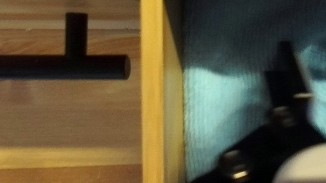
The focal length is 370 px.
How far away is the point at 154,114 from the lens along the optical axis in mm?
112

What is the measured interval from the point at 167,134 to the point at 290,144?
4.1 centimetres

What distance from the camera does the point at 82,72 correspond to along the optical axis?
18.4 cm

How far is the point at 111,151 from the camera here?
0.278 metres

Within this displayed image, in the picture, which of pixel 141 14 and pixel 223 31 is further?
pixel 223 31

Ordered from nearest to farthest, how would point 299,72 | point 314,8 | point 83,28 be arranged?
1. point 299,72
2. point 314,8
3. point 83,28

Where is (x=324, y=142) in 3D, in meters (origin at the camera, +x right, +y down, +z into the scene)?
(0.043, 0.014, 0.093)

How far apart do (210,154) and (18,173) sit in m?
0.187

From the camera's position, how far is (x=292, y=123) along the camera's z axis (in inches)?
3.95

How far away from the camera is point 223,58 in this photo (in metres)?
0.150

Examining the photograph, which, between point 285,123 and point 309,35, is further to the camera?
point 309,35

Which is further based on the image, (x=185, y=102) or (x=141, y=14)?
(x=185, y=102)

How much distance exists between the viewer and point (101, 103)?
277 millimetres

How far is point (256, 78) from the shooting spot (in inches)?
5.81

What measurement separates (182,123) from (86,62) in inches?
2.51

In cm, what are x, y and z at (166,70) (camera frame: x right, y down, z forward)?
(0.1, -0.7, 11.6)

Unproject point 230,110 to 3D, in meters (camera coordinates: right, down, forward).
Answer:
(0.028, 0.008, 0.151)

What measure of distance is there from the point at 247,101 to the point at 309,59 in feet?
0.106

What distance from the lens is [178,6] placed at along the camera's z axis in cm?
13.9

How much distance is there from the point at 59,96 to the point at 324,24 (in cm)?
19.9

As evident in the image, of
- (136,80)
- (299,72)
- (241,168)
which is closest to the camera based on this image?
(241,168)

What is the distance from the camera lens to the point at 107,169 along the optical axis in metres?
0.280

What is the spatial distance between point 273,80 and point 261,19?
31mm
